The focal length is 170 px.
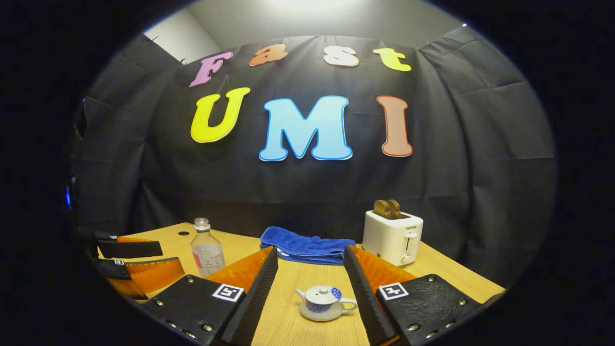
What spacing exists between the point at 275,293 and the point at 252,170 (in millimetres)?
500

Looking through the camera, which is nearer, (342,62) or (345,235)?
(345,235)

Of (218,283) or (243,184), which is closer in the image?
(218,283)

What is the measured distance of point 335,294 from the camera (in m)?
0.19

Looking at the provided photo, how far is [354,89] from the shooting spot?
64.3 centimetres

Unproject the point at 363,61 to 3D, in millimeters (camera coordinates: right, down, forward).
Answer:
(307, -710, 664)

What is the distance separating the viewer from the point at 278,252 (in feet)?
1.54

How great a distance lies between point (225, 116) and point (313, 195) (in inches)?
21.79

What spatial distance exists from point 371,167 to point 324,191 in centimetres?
21.6

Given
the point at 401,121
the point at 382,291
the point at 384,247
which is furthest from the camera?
the point at 401,121

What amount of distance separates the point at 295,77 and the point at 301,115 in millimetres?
265

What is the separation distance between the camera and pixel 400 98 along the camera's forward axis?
2.058ft

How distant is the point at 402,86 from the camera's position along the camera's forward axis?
0.63 m

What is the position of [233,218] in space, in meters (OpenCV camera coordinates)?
(-0.316, 0.217, 0.622)

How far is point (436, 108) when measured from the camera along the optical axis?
1.850ft

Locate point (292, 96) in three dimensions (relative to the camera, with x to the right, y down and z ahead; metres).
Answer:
(-0.067, -0.386, 0.653)

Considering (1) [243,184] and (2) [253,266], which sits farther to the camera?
(1) [243,184]

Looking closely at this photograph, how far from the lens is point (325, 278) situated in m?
0.34

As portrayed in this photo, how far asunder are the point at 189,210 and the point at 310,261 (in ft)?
2.04

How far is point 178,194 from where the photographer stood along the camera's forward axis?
62.5 centimetres

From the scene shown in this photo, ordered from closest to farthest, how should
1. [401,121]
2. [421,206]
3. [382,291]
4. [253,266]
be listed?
[382,291] < [253,266] < [421,206] < [401,121]

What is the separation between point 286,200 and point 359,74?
2.517ft

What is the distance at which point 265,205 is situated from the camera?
0.62 m
